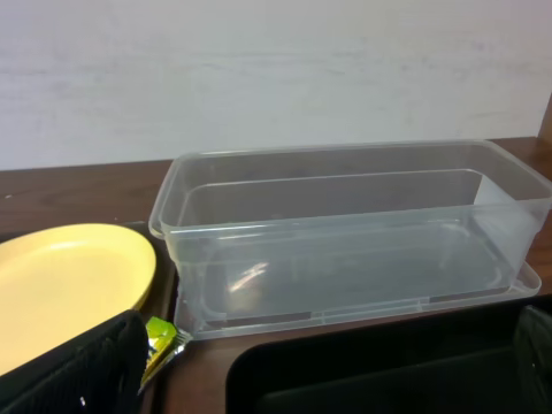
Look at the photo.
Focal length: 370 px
What's the straight-line gap from fingertip to the plate at (54, 281)? Measure in metres.
=> 0.345
